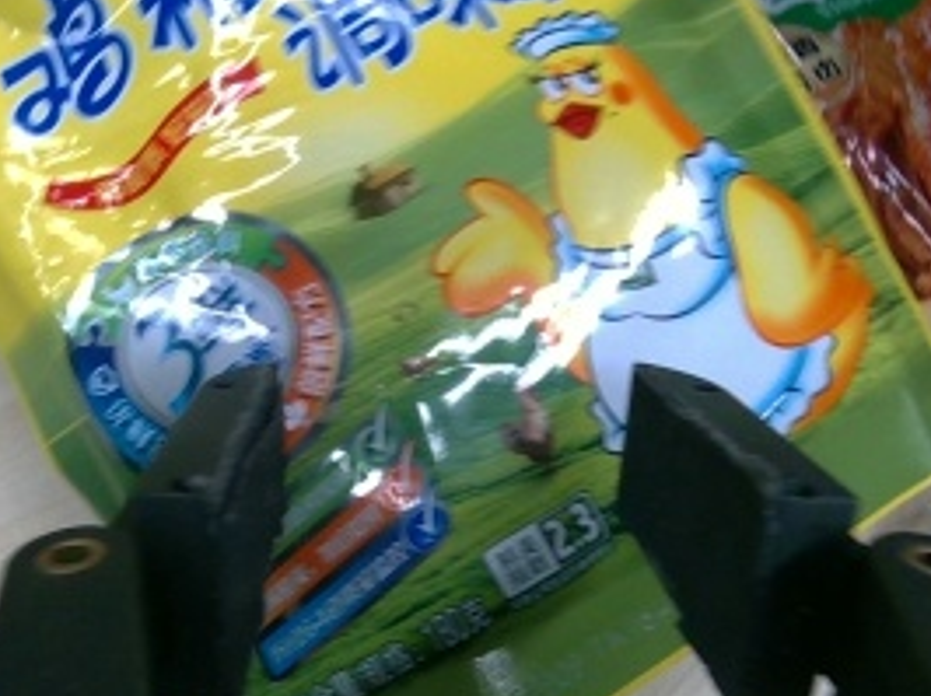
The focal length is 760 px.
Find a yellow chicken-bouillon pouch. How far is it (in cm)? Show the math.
Location: (435, 166)
Endpoints: (47, 436), (766, 22)
Apparent size = sqrt((766 - 47)**2 + (436 - 22)**2) = 830 px
Actual size ~ 13.9 cm
Depth = focal length * actual size / apparent size = 760 * 13.9 / 830 = 12.7 cm
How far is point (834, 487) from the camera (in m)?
0.071
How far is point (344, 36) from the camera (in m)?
0.124
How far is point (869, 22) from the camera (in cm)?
18.7
